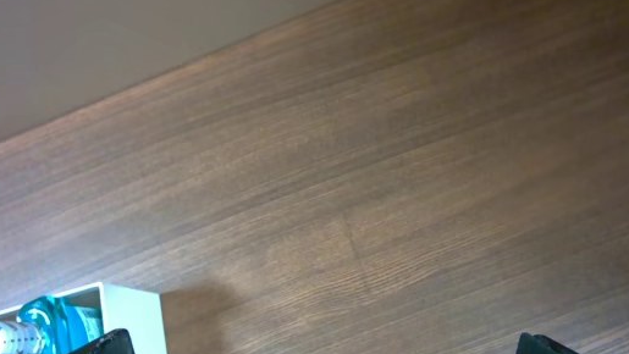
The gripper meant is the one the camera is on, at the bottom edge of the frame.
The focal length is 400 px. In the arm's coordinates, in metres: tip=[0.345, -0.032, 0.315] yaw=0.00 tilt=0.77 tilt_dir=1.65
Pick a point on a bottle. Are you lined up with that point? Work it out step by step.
Bottle: at (58, 326)
Spot straight below the gripper: (358, 345)
Error right in the picture ≈ -0.236 m
Error up in the picture ≈ 0.012 m
Picture right, in the arm's axes = (cos(yaw), sin(yaw)) = (cos(0.00), sin(0.00)) = (1.000, 0.000)
Picture up, in the arm's axes = (-sin(yaw), cos(yaw)) = (0.000, 1.000)
Move = error right · picture right + error up · picture up = -0.236 · (1.000, 0.000) + 0.012 · (0.000, 1.000) = (-0.236, 0.012) m
Target = tip + move = (0.345, -0.032) + (-0.236, 0.012) = (0.109, -0.020) m
Length of the move = √((-0.236)² + 0.012²) = 0.236 m
Lined up (within 0.02 m)? 0.236 ≥ 0.02, so no
